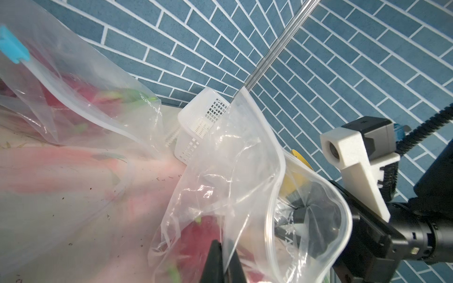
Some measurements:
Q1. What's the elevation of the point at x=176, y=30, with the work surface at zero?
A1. Its height is 19.1 centimeters.

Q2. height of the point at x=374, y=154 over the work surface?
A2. Its height is 28.1 centimeters.

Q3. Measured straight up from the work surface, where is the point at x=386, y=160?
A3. Its height is 28.4 centimeters.

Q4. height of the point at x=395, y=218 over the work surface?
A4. It's 25.7 centimeters up.

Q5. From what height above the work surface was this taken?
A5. It's 26.7 centimeters up.

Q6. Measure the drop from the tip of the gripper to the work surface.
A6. The tips are 19.0 centimeters up.

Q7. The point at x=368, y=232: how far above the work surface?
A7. It's 23.4 centimeters up.

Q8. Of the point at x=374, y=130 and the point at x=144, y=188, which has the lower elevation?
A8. It's the point at x=144, y=188.

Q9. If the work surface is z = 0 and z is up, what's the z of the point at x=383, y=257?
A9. Its height is 23.2 centimeters.

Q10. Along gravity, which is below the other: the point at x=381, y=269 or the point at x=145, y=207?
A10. It's the point at x=145, y=207.

